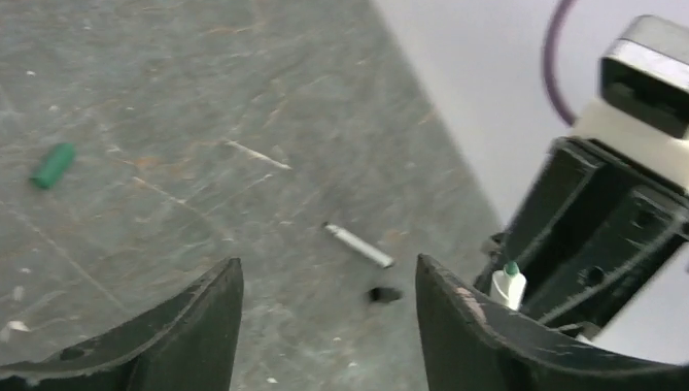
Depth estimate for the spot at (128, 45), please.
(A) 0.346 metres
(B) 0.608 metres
(A)
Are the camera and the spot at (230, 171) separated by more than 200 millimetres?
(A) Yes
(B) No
(A)
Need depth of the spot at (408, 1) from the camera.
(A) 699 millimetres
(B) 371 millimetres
(A)
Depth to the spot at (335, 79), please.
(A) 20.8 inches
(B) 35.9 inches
(A)
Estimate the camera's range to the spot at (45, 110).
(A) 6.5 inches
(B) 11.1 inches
(B)
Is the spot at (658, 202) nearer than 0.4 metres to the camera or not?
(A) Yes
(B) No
(A)
